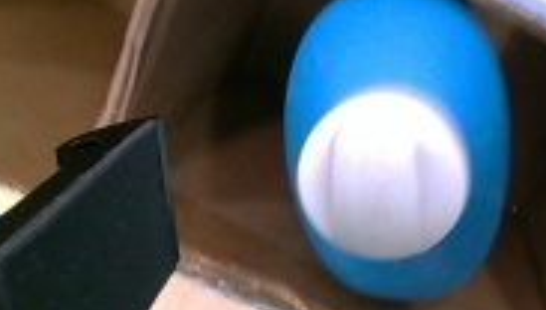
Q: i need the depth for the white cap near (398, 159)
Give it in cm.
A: 11.8 cm from the camera.
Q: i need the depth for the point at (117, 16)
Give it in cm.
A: 30.4 cm from the camera.
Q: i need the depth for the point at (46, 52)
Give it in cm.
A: 23.9 cm from the camera.
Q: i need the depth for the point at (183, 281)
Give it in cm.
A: 36.5 cm from the camera.
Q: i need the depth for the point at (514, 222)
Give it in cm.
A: 28.5 cm from the camera.
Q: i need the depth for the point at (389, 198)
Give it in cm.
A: 12.2 cm from the camera.
